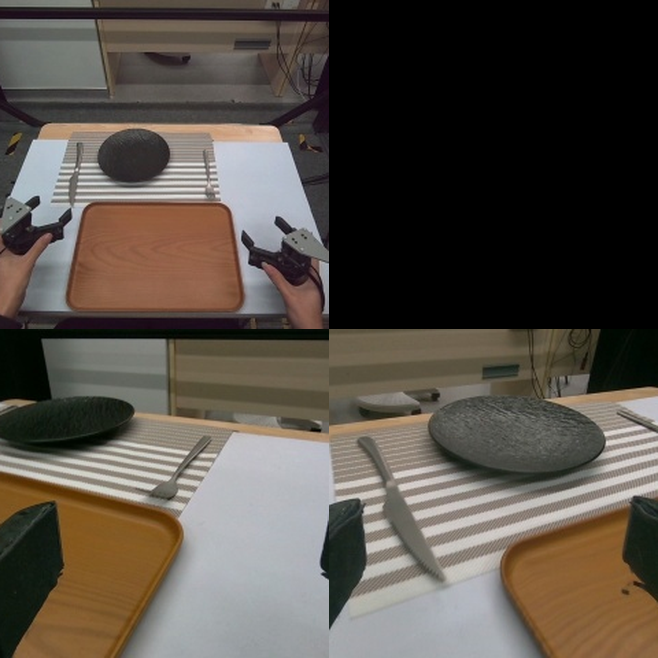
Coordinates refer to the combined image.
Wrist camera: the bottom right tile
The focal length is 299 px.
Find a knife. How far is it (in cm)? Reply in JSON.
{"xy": [402, 514], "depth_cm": 25.3}
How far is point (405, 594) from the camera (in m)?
0.194
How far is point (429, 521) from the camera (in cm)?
25.0
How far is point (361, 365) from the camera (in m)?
1.259
